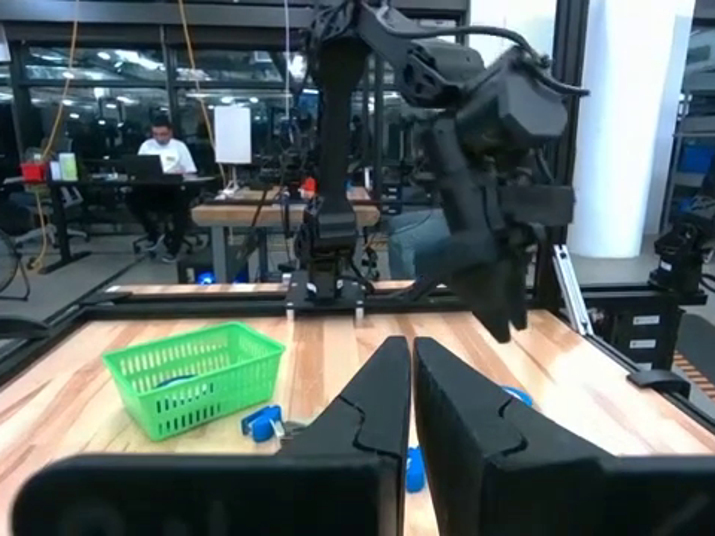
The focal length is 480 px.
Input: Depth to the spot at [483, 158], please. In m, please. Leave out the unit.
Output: 0.42
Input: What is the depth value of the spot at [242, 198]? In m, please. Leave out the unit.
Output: 2.12
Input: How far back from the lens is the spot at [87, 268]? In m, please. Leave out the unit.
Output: 4.21
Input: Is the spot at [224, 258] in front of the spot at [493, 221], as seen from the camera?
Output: No
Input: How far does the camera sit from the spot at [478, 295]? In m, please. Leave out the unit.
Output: 0.42
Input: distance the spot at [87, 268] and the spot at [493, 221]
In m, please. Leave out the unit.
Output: 4.52
